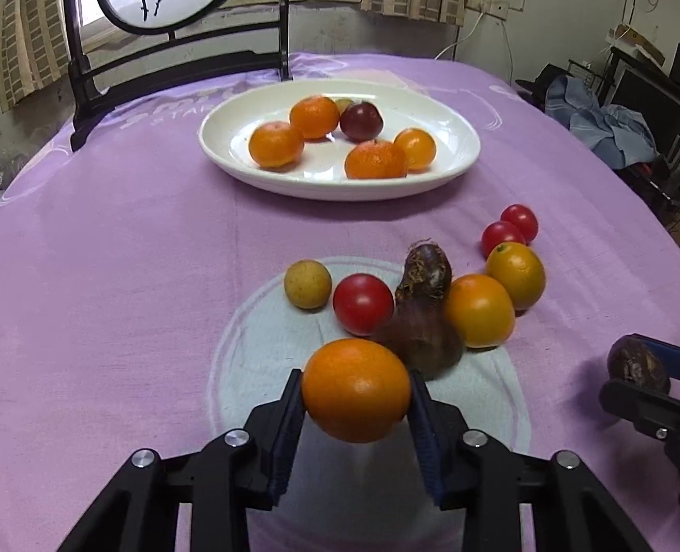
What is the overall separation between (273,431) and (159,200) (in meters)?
0.23

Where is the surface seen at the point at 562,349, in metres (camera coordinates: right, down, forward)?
(0.134, 0.042, 0.155)

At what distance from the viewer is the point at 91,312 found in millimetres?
160

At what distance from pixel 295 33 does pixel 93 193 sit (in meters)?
0.95

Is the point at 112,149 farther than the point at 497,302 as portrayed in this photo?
Yes

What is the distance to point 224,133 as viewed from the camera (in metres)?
0.27

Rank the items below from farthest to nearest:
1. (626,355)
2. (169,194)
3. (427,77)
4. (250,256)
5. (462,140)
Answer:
1. (427,77)
2. (462,140)
3. (169,194)
4. (250,256)
5. (626,355)

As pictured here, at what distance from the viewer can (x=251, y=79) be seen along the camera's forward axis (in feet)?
1.39

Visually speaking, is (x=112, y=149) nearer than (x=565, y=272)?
No

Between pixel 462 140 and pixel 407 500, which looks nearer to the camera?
pixel 407 500

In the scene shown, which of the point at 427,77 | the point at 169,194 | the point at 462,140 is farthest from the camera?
the point at 427,77

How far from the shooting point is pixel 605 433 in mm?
117

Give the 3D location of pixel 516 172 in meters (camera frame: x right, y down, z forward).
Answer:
(0.178, -0.110, 0.278)

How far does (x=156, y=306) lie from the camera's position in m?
0.17

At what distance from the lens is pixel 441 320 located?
5.28 inches

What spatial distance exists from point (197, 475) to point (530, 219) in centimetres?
23.9

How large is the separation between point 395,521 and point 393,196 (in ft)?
0.61

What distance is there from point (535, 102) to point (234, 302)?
4.306 ft

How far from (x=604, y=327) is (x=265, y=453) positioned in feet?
0.74

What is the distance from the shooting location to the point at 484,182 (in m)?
0.26

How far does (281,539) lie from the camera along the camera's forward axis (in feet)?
0.31

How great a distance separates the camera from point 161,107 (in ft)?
1.22

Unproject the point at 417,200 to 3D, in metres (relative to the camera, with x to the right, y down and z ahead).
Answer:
(0.059, -0.058, 0.235)
